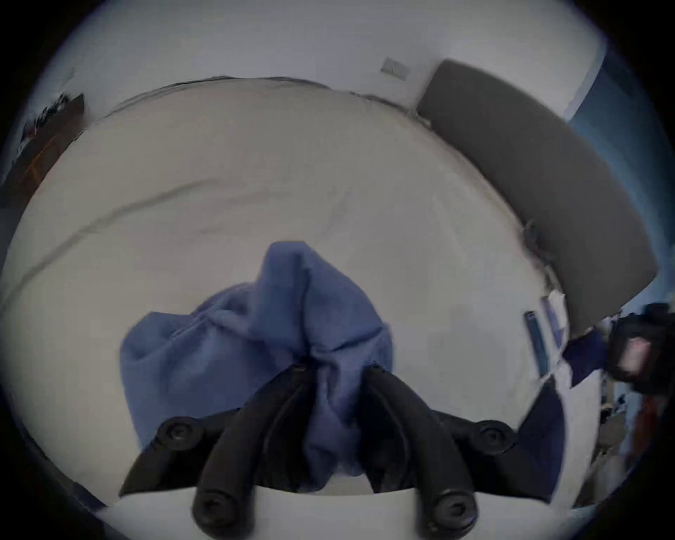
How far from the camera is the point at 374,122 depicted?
0.562m

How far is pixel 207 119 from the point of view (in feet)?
1.097

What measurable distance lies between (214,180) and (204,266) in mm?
148

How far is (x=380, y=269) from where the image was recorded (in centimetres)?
23.4

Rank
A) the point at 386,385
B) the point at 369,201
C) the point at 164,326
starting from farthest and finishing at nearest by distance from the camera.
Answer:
the point at 369,201 → the point at 164,326 → the point at 386,385

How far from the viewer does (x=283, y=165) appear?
0.292m

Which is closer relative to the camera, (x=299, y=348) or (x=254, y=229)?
(x=299, y=348)

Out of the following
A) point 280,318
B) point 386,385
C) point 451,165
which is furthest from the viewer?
point 451,165

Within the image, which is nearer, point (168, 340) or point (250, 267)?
point (168, 340)

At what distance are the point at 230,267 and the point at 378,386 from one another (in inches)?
6.83

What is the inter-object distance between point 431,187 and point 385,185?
0.469 ft

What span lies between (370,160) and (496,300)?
1.219 ft

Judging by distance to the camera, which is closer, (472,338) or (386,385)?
(386,385)

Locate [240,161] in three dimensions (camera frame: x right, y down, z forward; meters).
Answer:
(-0.159, -0.180, 0.272)

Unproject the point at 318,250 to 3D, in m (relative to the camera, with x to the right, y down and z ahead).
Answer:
(-0.022, -0.022, 0.223)

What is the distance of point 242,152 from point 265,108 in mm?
293

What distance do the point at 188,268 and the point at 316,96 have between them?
0.841m

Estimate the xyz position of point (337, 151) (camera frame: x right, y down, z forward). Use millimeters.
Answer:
(0, -245, 363)

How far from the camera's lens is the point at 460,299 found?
0.817 feet

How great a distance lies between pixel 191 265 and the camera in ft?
0.559

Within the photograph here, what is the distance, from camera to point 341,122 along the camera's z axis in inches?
18.66

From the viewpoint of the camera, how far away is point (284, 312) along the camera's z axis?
0.330ft

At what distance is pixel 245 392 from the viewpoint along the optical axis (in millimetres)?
126
